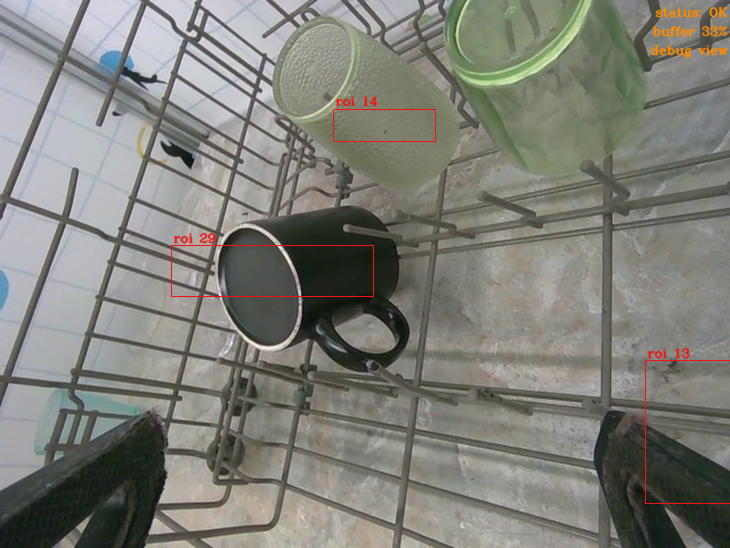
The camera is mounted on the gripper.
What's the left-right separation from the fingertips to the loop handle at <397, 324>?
right 0.6 inches
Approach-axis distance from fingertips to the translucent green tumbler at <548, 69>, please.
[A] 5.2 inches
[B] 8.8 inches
[A] 5.2 inches
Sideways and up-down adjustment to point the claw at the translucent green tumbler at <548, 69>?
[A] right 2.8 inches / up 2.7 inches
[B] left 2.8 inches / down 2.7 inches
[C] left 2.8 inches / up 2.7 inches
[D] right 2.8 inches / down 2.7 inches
[A] right 2.8 inches / up 2.7 inches
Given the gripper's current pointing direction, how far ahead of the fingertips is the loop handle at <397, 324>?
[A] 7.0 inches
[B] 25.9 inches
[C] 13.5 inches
[A] 7.0 inches
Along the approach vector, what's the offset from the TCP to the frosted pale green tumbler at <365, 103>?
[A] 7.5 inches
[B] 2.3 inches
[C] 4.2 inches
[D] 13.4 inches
[A] 7.5 inches
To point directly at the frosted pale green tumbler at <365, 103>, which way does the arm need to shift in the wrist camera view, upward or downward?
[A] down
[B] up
[B] up
